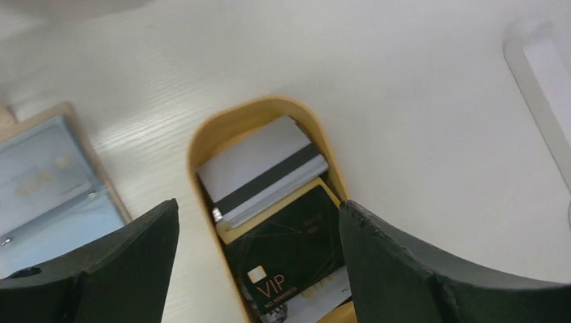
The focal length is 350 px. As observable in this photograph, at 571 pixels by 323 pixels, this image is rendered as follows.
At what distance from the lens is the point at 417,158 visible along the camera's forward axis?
0.31 meters

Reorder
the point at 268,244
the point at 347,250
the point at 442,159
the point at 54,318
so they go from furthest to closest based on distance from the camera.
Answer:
the point at 442,159, the point at 268,244, the point at 347,250, the point at 54,318

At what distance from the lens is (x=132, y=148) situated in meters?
0.28

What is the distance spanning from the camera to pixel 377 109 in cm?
31.0

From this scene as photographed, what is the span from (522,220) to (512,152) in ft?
0.20

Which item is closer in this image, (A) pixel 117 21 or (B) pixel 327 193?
(B) pixel 327 193

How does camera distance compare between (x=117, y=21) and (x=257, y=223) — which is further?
(x=117, y=21)

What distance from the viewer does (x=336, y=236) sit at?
10.05 inches

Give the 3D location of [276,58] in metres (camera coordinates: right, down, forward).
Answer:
(-0.008, -0.088, 0.301)

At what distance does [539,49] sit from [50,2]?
42.2 centimetres

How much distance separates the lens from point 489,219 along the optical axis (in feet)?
1.03

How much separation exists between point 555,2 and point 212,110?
0.34m

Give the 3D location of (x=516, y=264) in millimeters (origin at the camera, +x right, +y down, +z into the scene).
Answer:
(199, 90, 315)

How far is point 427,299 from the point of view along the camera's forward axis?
0.07 metres

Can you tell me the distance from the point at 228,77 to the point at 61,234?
18.0cm

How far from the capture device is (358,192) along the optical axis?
0.30m

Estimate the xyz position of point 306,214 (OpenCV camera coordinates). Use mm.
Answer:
(15, 39, 256)

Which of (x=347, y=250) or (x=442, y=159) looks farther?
(x=442, y=159)

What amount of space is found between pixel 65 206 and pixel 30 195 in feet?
0.09

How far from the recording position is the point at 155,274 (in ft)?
0.36

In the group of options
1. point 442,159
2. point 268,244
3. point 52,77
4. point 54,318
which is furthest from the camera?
point 442,159

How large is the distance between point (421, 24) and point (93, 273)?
33.4 cm

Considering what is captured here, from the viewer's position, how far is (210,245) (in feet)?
0.91
